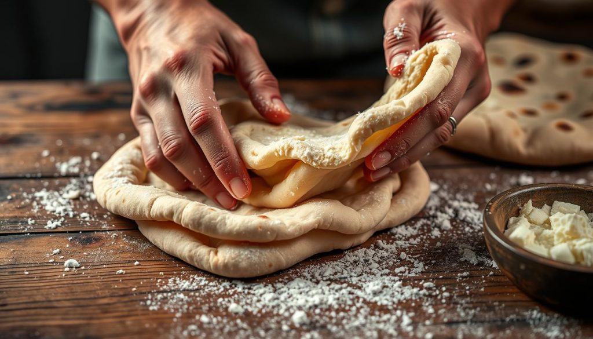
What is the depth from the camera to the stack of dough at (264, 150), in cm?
47.1
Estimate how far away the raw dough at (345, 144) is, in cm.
47.1
